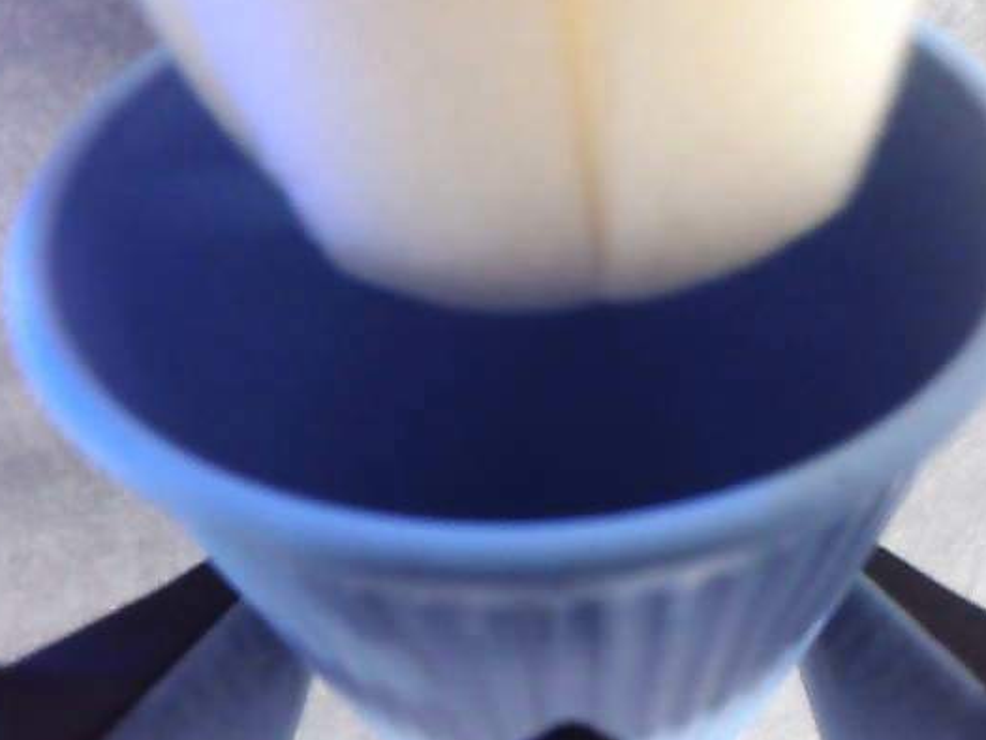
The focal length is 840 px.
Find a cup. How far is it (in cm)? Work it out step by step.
Pixel: (421, 536)
Edge pixels: (69, 437), (974, 408)
Apparent size = sqrt((974 - 69)^2 + (437 - 408)^2) = 905 px
Actual size: about 6.5 cm
Distance from the camera = focal length * actual size / apparent size = 840 * 6.5 / 905 = 6.0 cm
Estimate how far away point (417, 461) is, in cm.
13.0
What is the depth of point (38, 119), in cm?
13.1
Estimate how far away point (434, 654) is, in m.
0.07
